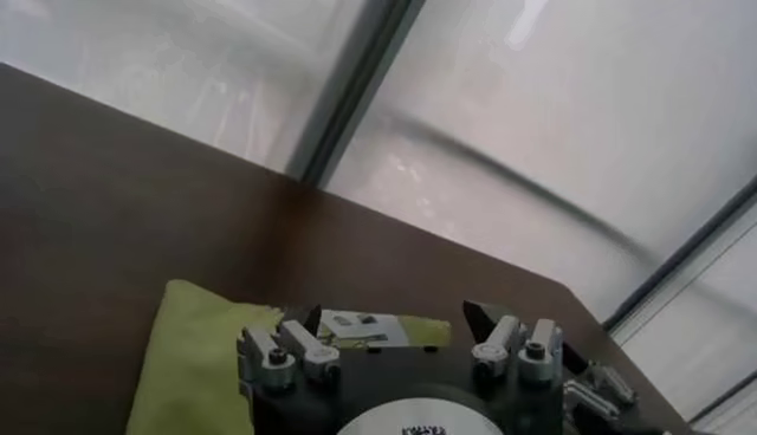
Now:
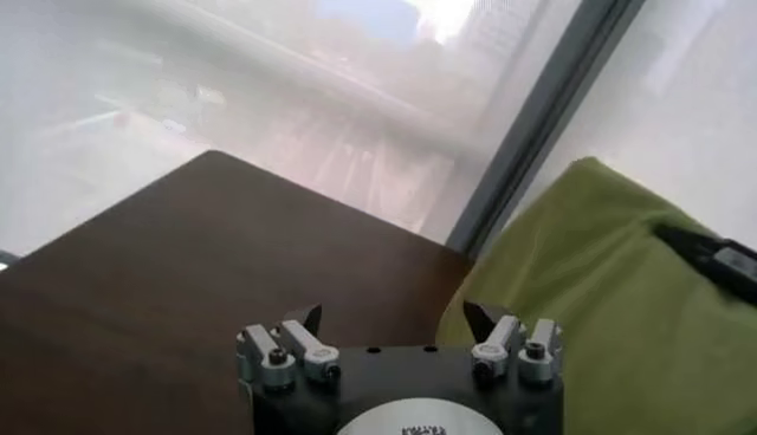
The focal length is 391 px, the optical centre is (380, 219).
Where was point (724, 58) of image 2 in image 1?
out of view
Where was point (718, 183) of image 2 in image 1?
[514, 85]
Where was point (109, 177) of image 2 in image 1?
out of view
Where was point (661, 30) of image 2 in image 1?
out of view
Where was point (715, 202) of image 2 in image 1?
[511, 104]
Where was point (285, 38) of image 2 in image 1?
out of view
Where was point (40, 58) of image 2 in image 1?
out of view
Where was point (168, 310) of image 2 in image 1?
out of view
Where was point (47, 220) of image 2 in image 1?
out of view
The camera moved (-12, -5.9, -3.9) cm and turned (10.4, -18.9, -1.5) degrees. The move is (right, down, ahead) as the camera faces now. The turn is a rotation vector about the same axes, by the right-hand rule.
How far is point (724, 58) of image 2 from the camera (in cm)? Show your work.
Same point in image 1: out of view, so can't triangulate
Estimated depth ~ 67.7 cm
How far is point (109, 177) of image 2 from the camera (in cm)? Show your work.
Same point in image 1: out of view, so can't triangulate
Estimated depth ~ 86.3 cm
